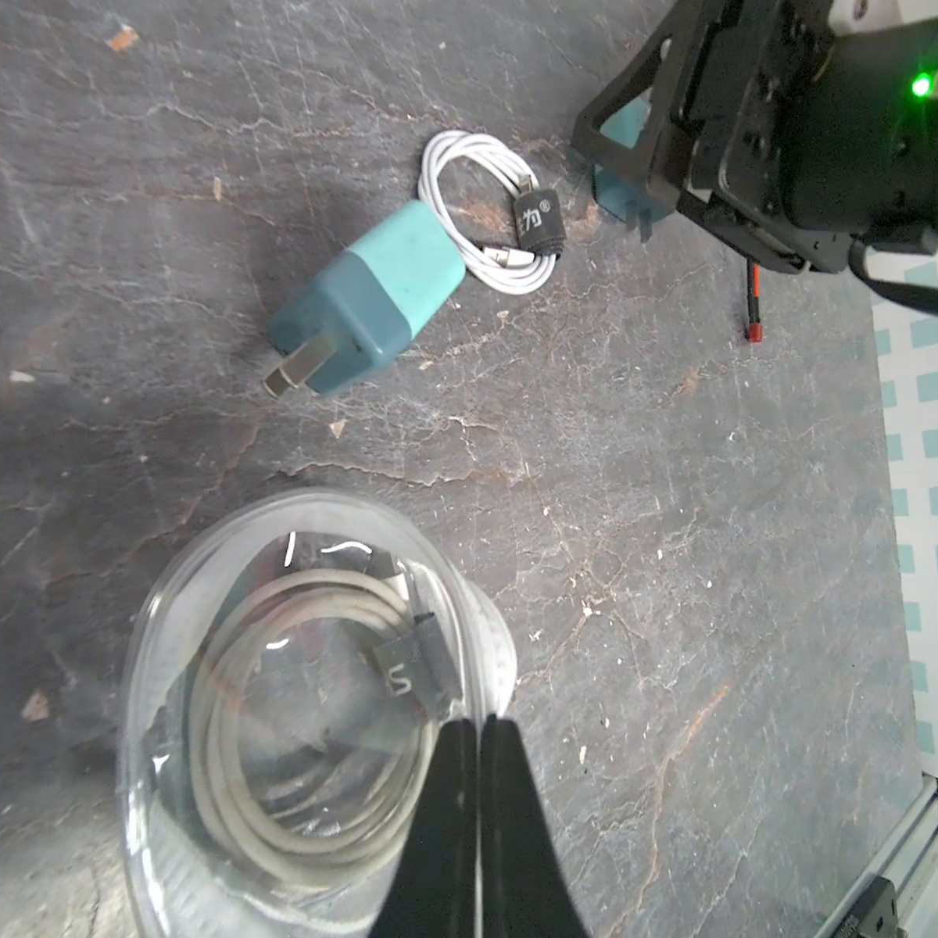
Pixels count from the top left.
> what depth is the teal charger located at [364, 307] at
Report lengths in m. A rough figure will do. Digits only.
0.13
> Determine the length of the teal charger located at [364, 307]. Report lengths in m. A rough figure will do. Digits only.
0.06
